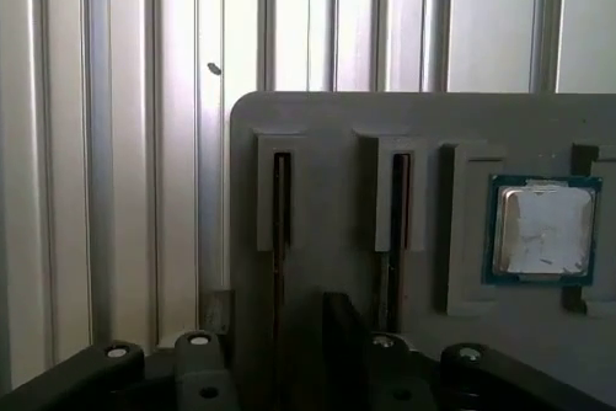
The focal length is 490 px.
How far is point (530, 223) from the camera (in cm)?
15.7
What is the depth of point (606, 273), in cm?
16.3
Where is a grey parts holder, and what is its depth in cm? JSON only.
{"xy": [453, 142], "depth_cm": 16.3}
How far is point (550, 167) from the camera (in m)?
0.164
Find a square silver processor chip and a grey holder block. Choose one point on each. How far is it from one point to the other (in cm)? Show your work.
Square silver processor chip: at (542, 217), depth ≈ 15.7 cm
Grey holder block: at (610, 297), depth ≈ 16.4 cm
Gap in the image plane ≈ 3.9 cm
Depth gap = 16.4 - 15.7 = 0.7 cm
Straight-line distance = √(gap in the image plane² + depth gap²) = √(3.9² + 0.7²) = 4.0 cm
